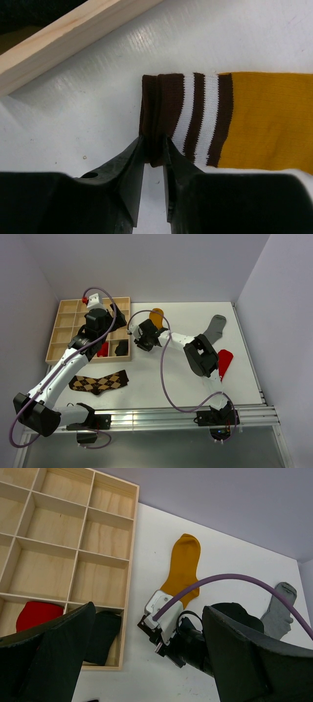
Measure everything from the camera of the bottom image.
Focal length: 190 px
From the end effector fingertips to the mustard sock seen at (183,567) it is 39 centimetres.
